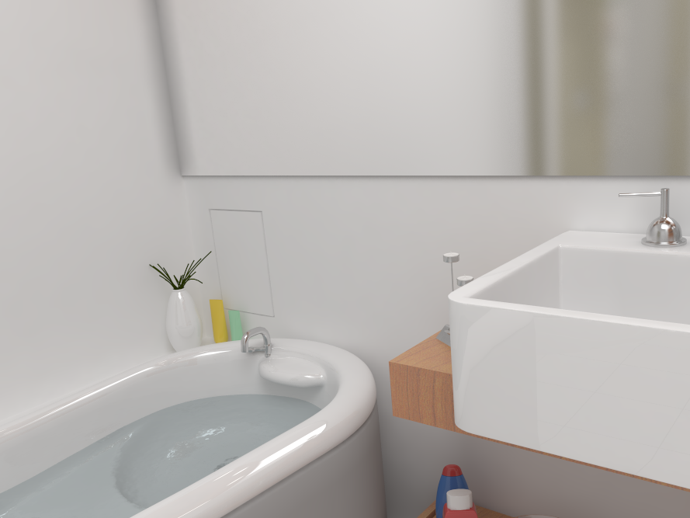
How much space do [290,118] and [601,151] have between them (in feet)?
2.80

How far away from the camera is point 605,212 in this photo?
1.42 metres

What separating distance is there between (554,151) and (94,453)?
4.30 feet

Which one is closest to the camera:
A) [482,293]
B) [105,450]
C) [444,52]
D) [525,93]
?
[482,293]

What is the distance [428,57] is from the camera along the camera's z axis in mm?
1588

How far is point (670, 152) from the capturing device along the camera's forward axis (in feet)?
4.30

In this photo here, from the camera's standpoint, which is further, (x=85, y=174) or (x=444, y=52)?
(x=85, y=174)

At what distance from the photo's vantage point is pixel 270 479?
1351 mm

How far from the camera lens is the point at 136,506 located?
1.48 m

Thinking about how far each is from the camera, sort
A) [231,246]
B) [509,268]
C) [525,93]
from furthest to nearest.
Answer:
[231,246], [525,93], [509,268]

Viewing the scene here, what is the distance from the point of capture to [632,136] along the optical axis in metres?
1.35

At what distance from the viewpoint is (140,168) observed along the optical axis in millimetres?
2121

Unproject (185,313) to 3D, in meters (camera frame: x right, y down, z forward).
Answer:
(-0.50, 0.17, 2.15)

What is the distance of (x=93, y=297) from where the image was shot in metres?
2.03

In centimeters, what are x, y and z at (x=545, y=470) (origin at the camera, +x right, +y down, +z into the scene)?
(49, 51, 166)

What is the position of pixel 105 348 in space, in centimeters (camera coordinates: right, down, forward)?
(-72, 27, 207)

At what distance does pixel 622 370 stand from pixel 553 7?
32.0 inches

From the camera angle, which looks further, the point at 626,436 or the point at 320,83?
the point at 320,83

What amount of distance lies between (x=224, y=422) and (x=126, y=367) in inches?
18.5

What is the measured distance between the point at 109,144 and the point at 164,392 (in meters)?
0.74

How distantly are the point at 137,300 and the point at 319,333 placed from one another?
59 cm

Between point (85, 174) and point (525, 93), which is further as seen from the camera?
point (85, 174)

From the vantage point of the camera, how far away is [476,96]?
154cm
